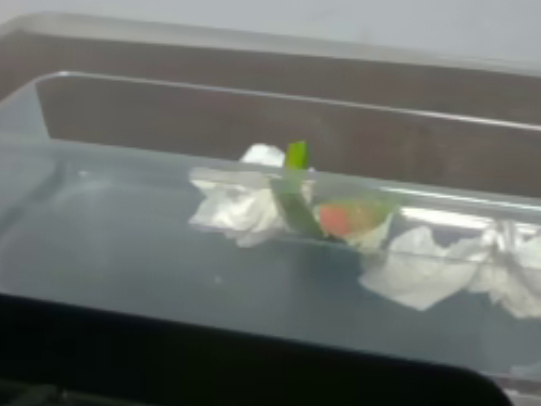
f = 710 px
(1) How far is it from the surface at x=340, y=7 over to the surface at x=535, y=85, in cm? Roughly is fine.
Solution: 29
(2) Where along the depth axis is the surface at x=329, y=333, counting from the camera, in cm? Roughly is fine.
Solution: 31
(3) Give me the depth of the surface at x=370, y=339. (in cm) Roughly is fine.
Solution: 31
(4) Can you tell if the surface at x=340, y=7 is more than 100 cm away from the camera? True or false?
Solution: False.
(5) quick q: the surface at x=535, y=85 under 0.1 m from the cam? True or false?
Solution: False.
